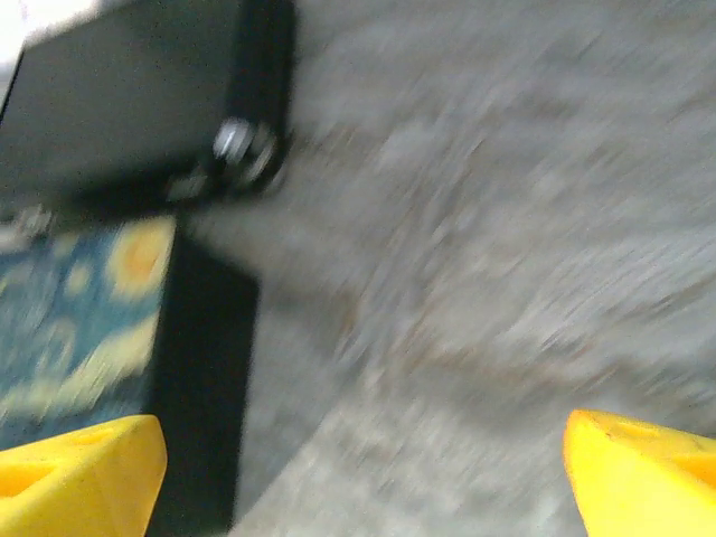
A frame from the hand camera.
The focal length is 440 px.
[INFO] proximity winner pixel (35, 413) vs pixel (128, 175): pixel (35, 413)
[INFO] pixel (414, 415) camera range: 24.3cm
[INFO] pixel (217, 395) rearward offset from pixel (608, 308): 3.6cm
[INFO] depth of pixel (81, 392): 22.7cm
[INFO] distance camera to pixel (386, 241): 28.5cm
